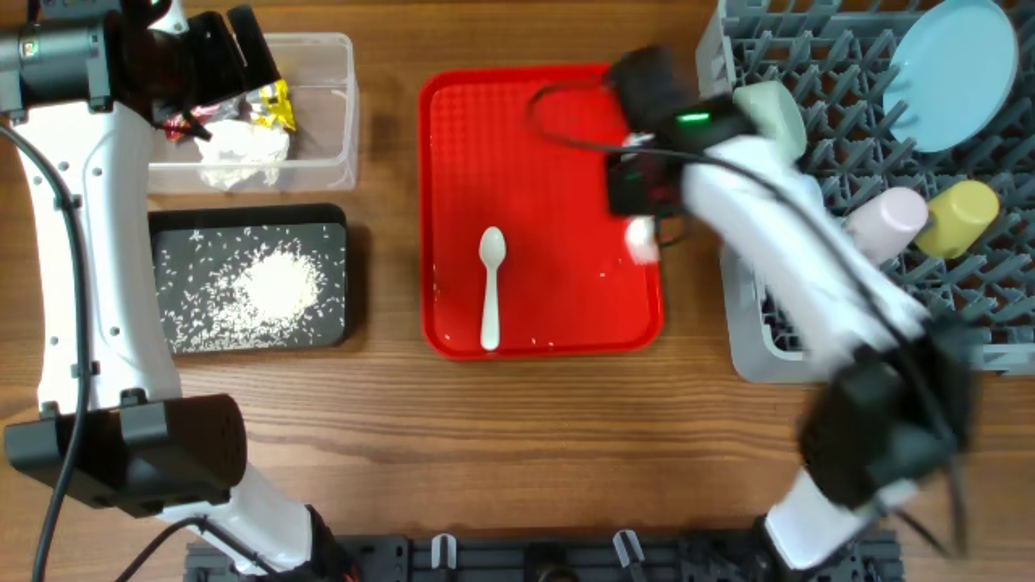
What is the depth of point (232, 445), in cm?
49.3
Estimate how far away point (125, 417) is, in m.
0.407
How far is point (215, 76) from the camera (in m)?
0.609
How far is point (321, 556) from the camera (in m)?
0.697
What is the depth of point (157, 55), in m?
0.491
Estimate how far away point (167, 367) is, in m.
0.445
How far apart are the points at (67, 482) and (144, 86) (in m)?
0.251
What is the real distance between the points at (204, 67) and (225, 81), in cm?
2.0
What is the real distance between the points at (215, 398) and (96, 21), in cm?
23.9
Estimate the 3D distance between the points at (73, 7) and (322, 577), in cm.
51.4
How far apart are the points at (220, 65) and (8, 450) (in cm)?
34.2
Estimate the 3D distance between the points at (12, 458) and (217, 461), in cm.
10.8
